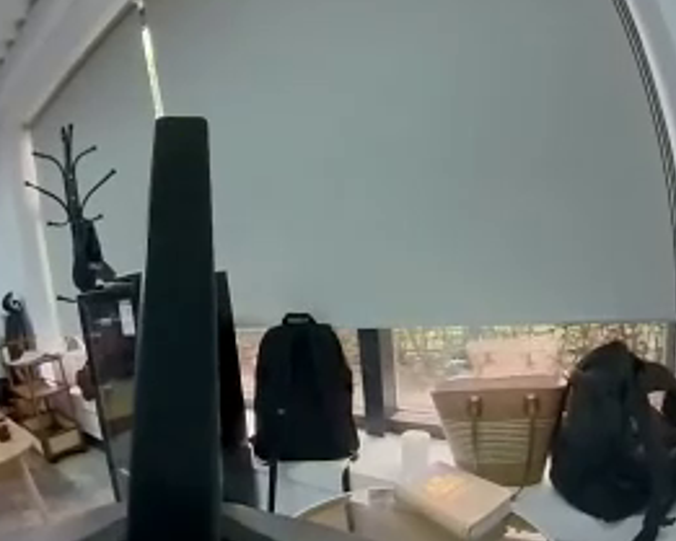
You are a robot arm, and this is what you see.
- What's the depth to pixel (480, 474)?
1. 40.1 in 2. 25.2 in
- 1.
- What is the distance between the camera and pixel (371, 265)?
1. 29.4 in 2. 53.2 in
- 2.
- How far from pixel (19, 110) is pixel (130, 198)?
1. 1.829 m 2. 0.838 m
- 1.
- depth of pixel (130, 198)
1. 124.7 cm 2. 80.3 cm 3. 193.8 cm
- 3.
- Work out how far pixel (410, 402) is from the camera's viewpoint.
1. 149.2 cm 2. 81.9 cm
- 1.
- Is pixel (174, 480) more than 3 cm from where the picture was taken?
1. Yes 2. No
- 1.
